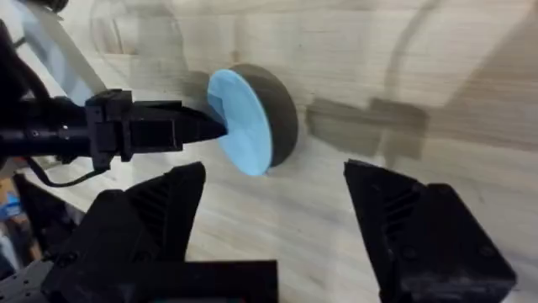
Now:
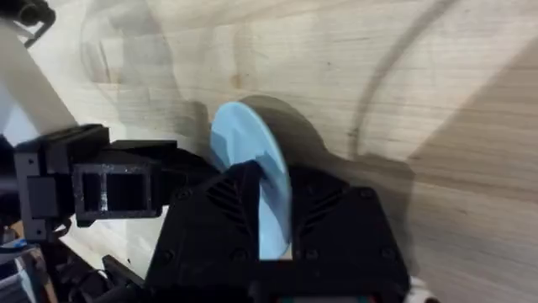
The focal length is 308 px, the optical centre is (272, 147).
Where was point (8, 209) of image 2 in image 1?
[74, 146]
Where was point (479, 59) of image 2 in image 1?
[387, 48]
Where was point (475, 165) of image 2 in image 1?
[385, 112]
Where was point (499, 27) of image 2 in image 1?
[396, 30]
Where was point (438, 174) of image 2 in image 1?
[365, 119]
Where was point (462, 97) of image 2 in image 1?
[378, 71]
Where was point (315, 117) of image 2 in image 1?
[291, 83]
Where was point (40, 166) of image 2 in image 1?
[103, 115]
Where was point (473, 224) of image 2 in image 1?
[384, 148]
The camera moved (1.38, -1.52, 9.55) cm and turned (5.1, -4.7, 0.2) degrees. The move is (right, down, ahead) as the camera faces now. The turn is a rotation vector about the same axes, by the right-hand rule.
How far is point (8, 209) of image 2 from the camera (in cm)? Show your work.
Match in image 1: (74, 146)
Lens distortion: small
Without the rotation = (74, 146) rotated by (-5.1, 4.7, -0.2) degrees = (107, 174)
Shift in x = 107 - 8 = 99 px
Pixels from centre = 107 - 272 = -165 px
Depth = (focal length × move right - pixels from centre × move ahead) / shift = (308 × 1.38 - (-165) × 9.55) / 99 = (425.04 - (-1575.75)) / 99 = 2000.79 / 99 = 20.2 cm
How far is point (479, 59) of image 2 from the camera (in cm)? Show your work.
Match in image 1: (387, 48)
Lens distortion: small
Without the rotation = (387, 48) rotated by (-5.1, 4.7, -0.2) degrees = (413, 74)
Shift in x = 413 - 479 = -66 px
Pixels from centre = 413 - 272 = 141 px
Depth = (focal length × move right - pixels from centre × move ahead) / shift = (308 × 1.38 - 141 × 9.55) / (-66) = (425.04 - 1346.55) / (-66) = -921.51 / (-66) = 14.0 cm
